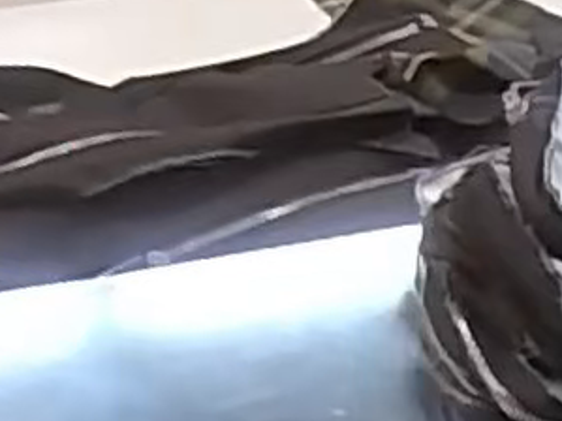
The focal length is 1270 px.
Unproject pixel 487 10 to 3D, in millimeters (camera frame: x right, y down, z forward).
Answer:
(132, -128, 825)

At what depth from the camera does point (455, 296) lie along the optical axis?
54.4 cm

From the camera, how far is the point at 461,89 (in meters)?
0.68

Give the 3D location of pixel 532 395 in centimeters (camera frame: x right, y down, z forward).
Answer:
(9.7, 7.1, 49.1)

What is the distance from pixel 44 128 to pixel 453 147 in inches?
8.53

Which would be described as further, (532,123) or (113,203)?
(113,203)

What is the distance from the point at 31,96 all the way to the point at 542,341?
1.124 ft

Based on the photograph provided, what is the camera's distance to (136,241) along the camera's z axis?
1.973 ft

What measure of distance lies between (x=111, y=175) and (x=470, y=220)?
183 mm

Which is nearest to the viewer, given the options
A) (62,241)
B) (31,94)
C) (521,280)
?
(521,280)

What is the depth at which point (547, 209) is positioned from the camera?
1.619ft

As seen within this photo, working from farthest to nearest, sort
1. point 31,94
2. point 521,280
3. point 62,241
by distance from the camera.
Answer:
point 31,94, point 62,241, point 521,280

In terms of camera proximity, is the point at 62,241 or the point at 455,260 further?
the point at 62,241

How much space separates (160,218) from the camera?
612mm

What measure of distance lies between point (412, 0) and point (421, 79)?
137 mm

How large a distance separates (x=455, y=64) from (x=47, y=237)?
0.24m

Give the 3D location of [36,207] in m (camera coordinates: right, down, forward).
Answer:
(-0.118, -0.001, 0.609)

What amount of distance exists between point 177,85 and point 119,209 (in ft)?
0.40

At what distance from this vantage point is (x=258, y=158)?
629mm

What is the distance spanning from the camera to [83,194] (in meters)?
0.61

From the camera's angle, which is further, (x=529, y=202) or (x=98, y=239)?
(x=98, y=239)

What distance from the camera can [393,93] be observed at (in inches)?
27.39

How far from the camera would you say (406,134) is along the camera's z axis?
65.7 cm
